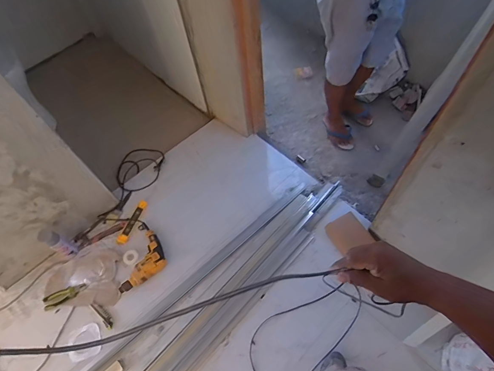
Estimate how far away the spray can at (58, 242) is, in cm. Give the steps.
Edges: (38, 232), (77, 253)
Physical size parallel to the image plane ~ 19.7 cm
Size in the image = sqrt((77 - 38)**2 + (253 - 232)**2) = 44 px
Focal length ~ 330 px
Depth = focal length * physical size / size in the image = 330 * 19.7 / 44 = 147.8 cm
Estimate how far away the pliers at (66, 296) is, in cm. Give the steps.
Edges: (44, 307), (86, 284)
Physical size parallel to the image plane ~ 21.2 cm
Size in the image = sqrt((86 - 44)**2 + (307 - 284)**2) = 48 px
Depth = focal length * physical size / size in the image = 330 * 21.2 / 48 = 145.8 cm
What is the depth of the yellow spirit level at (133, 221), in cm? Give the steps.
Edges: (144, 200), (119, 244)
Physical size parallel to the image plane ~ 24.6 cm
Size in the image = sqrt((144 - 119)**2 + (244 - 200)**2) = 51 px
Depth = focal length * physical size / size in the image = 330 * 24.6 / 51 = 159.2 cm
